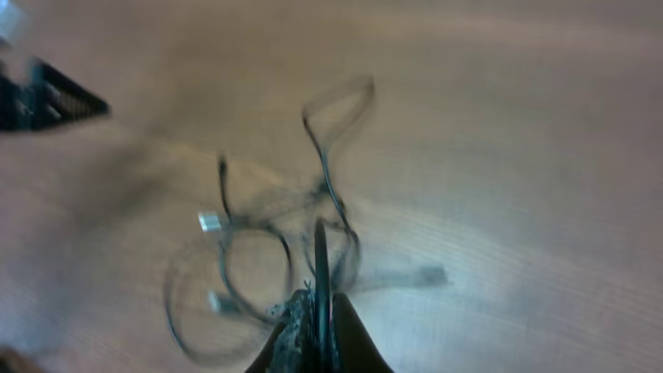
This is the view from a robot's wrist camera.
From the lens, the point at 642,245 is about 0.35 metres away.
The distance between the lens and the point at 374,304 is 0.38 metres.
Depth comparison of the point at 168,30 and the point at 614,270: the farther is the point at 168,30.
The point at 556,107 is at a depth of 0.44 metres.
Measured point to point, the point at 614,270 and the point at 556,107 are 0.21 metres apart.
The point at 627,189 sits 0.38 metres from the camera.
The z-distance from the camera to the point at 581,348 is 0.32 metres.
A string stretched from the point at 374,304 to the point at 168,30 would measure 0.69 metres.
